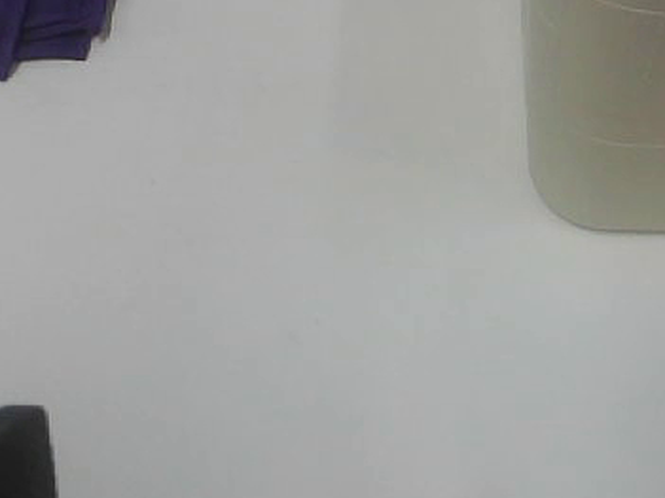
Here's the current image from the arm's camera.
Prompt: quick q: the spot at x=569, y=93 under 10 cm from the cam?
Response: no

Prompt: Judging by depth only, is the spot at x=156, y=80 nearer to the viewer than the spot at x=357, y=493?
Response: no

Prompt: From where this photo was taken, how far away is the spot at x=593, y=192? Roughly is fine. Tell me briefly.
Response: The spot at x=593, y=192 sits about 36 cm away.

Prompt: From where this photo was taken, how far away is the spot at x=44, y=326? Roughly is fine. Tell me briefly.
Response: Depth: 39 cm.

